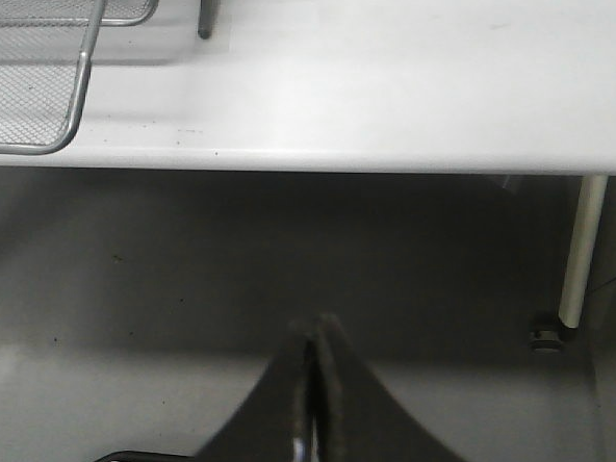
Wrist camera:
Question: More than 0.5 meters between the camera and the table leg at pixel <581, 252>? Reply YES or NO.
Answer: YES

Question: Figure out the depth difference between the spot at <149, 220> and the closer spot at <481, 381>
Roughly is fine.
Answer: Looks like 0.15 meters.

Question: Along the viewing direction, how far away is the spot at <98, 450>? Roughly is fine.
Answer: About 0.93 meters from the camera.

